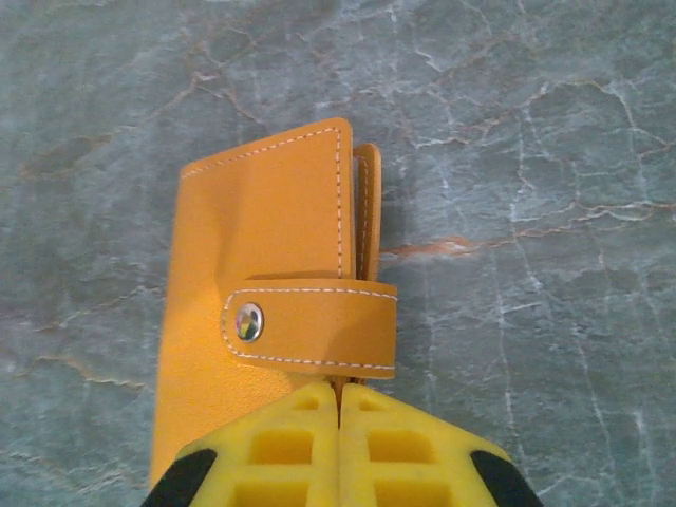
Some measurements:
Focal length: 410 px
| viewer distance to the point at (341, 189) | 10 cm. |
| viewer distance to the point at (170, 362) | 12 cm. |
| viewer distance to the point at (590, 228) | 10 cm. |
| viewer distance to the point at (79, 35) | 22 cm. |
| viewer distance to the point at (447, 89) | 12 cm. |
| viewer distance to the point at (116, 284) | 17 cm. |
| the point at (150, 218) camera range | 17 cm. |
